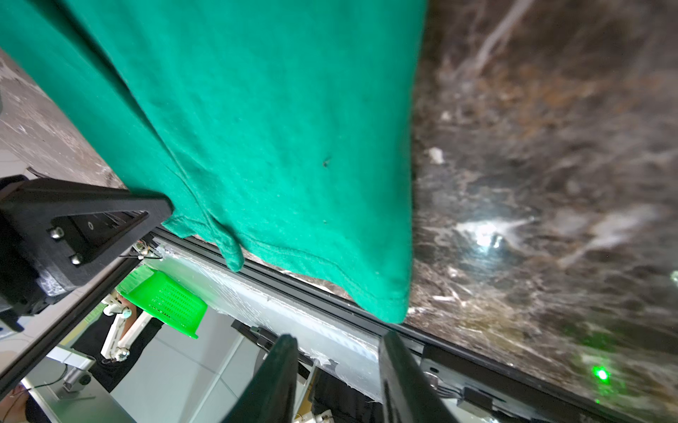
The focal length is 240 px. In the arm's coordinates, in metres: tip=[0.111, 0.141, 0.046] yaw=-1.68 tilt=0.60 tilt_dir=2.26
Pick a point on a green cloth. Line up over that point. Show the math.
Green cloth: at (241, 106)
Going straight down, the gripper lands at: (367, 276)
Error right in the image ≈ -0.049 m
Error up in the image ≈ 0.068 m
Image right, in the arm's axes = (cos(yaw), sin(yaw)) = (cos(-1.68), sin(-1.68)) = (-0.109, -0.994)
Image up, in the arm's axes = (-sin(yaw), cos(yaw)) = (0.994, -0.109)
Move = error right × image right + error up × image up = -0.049 × (-0.109, -0.994) + 0.068 × (0.994, -0.109) = (0.073, 0.041) m
Target = tip + move = (0.111, 0.141) + (0.073, 0.041) = (0.184, 0.182) m
Distance to move = √(0.073² + 0.041²) = 0.084 m
Lined up before moving (within 0.02 m)? 0.084 ≥ 0.02, so no
